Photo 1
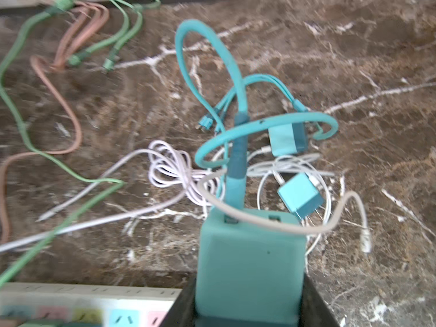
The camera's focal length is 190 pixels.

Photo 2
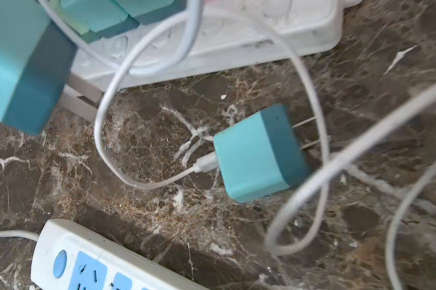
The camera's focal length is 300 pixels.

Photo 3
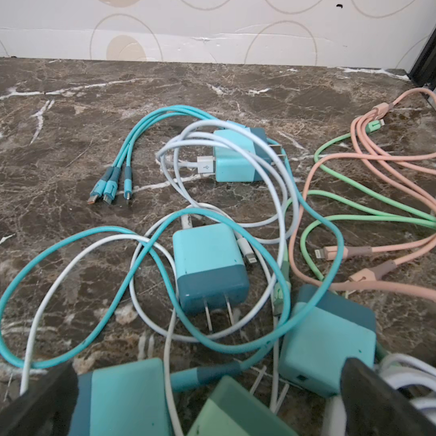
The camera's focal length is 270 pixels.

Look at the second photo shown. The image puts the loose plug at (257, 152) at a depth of 15.7 cm.
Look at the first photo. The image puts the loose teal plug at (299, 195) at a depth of 24.0 cm.
